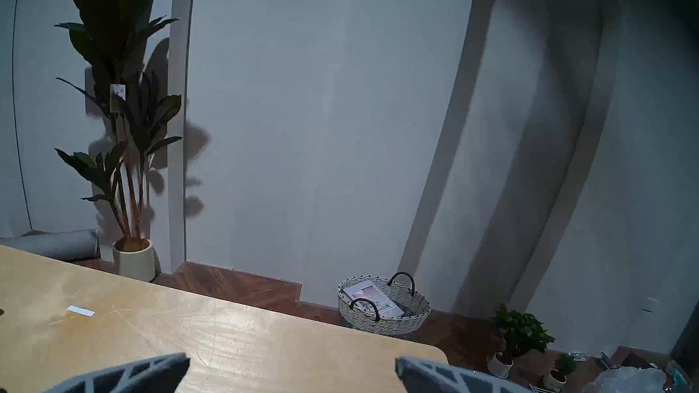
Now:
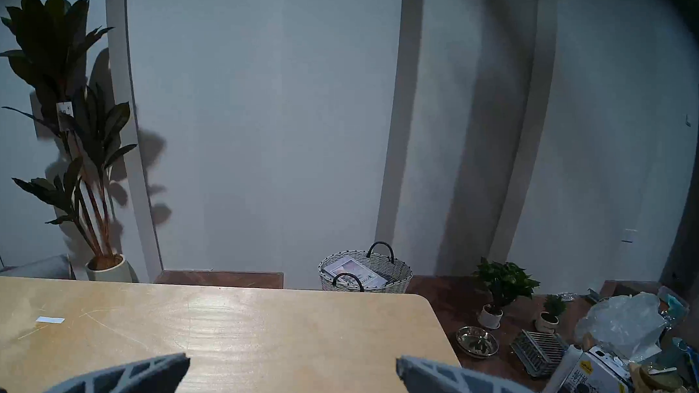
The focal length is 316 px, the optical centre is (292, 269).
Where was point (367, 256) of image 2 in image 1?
[388, 284]
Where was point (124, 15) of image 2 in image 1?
[189, 9]
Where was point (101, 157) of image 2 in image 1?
[146, 144]
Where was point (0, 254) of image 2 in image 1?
[31, 220]
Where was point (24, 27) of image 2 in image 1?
[88, 3]
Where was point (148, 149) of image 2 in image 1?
[192, 142]
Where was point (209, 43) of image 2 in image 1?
[267, 50]
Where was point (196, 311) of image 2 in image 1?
[222, 328]
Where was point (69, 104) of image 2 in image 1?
[123, 87]
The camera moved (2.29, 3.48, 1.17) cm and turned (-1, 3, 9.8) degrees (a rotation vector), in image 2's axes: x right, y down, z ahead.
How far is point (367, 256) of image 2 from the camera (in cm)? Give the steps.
Same point in image 1: (388, 284)
Lens distortion: small
Without the rotation = (388, 284) rotated by (1, -3, -9.8) degrees = (371, 263)
Shift in y = 263 - 256 = 7 px, too small to triangulate
Estimated depth: about 149.5 cm
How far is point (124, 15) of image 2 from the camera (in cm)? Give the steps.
Same point in image 1: (189, 9)
Lens distortion: too large to triangulate
Estimated depth: about 131.4 cm
